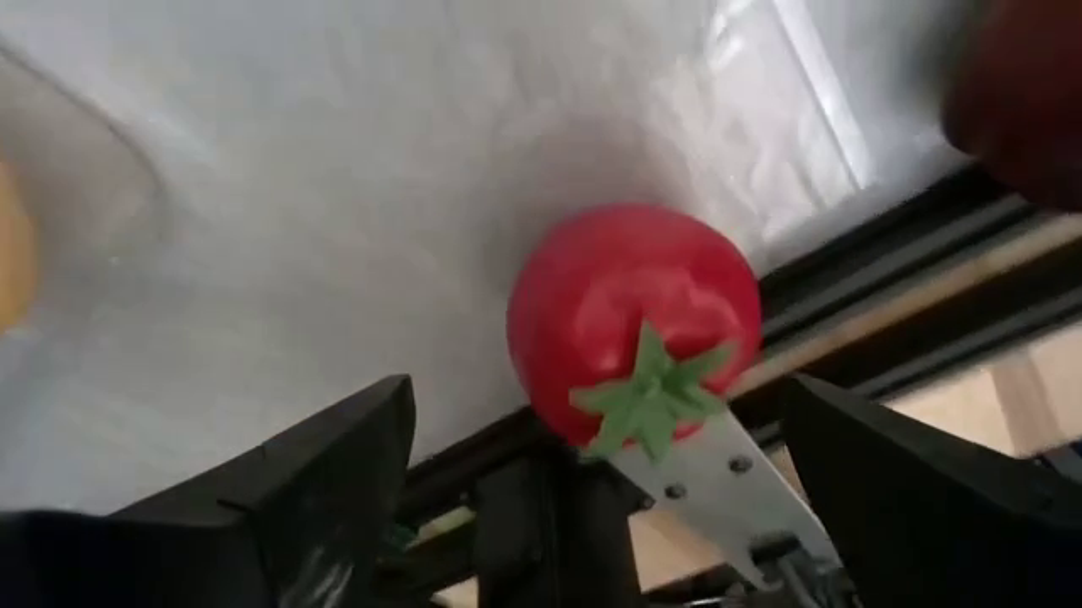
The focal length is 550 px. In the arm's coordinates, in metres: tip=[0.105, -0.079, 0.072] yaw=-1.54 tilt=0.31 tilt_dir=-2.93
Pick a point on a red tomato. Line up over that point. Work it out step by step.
Red tomato: pixel (631, 321)
Spot straight below the gripper: (585, 308)
Error right in the picture ≈ 0.011 m
Error up in the picture ≈ -0.002 m
Picture right, in the arm's axes = (cos(yaw), sin(yaw)) = (cos(-1.54), sin(-1.54)) = (0.031, -1.000)
Picture up, in the arm's axes = (-sin(yaw), cos(yaw)) = (1.000, 0.031)
Move = error right × picture right + error up × picture up = 0.011 × (0.031, -1.000) + (-0.002) × (1.000, 0.031) = (-0.002, -0.011) m
Target = tip + move = (0.105, -0.079) + (-0.002, -0.011) = (0.103, -0.090) m
Length of the move = √((-0.002)² + (-0.011)²) = 0.011 m
Already lined up (within 0.02 m)? 0.011 < 0.02, so yes
